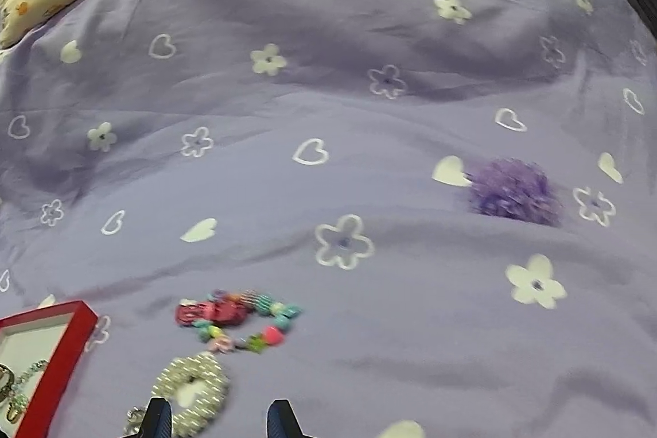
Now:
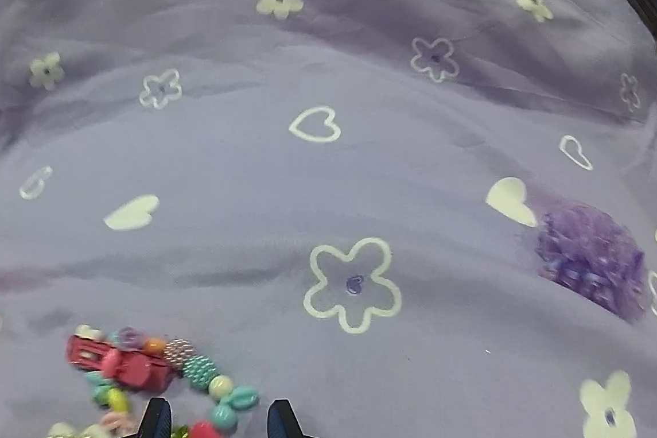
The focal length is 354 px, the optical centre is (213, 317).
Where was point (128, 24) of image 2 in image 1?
[160, 94]
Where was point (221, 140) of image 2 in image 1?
[249, 174]
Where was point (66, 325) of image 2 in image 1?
[169, 305]
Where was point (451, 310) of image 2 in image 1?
[404, 244]
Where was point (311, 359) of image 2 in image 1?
[326, 286]
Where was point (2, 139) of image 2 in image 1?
[71, 194]
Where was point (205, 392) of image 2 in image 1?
[268, 315]
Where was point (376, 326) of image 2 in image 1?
[361, 263]
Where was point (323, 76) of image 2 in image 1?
[310, 115]
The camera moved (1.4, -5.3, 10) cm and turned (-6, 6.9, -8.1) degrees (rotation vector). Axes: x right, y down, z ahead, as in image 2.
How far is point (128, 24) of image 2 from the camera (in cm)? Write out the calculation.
Match in image 1: (160, 94)
Lens distortion: too large to triangulate
Estimated depth ~ 25.4 cm
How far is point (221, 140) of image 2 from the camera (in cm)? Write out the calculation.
Match in image 1: (249, 174)
Lens distortion: too large to triangulate
Estimated depth ~ 23.2 cm
